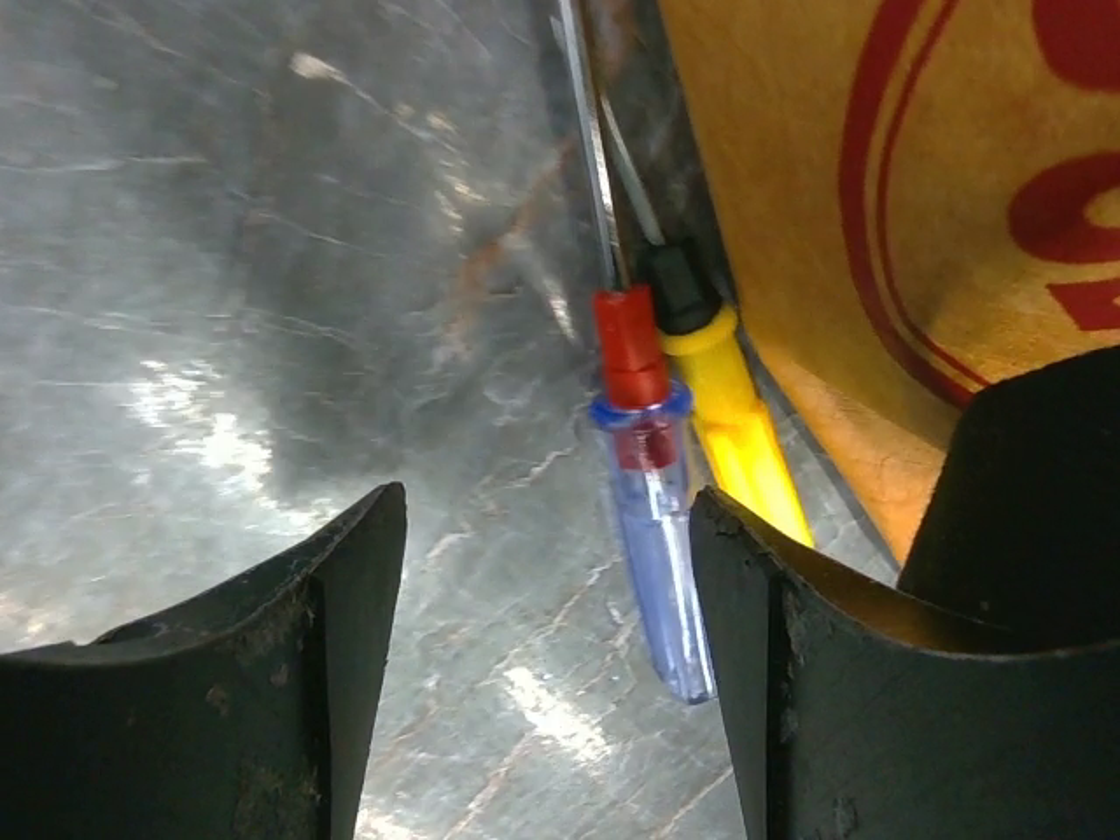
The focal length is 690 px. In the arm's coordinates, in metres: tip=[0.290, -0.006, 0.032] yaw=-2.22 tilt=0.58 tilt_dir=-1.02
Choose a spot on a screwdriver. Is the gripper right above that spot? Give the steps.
Screwdriver: pixel (697, 324)
Going straight down, the gripper lands at: (526, 464)
Error right in the picture ≈ 0.035 m
Error up in the picture ≈ 0.037 m
Picture right, in the arm's axes = (cos(yaw), sin(yaw)) = (cos(-2.22), sin(-2.22)) = (-0.605, -0.797)
Picture up, in the arm's axes = (-sin(yaw), cos(yaw)) = (0.797, -0.605)
Move = error right * picture right + error up * picture up = 0.035 * (-0.605, -0.797) + 0.037 * (0.797, -0.605) = (0.008, -0.050) m
Goal = tip + move = (0.290, -0.006) + (0.008, -0.050) = (0.298, -0.056) m
Length of the move = sqrt(0.008^2 + (-0.050)^2) = 0.051 m
Lined up (within 0.02 m)? 0.051 >= 0.02, so no
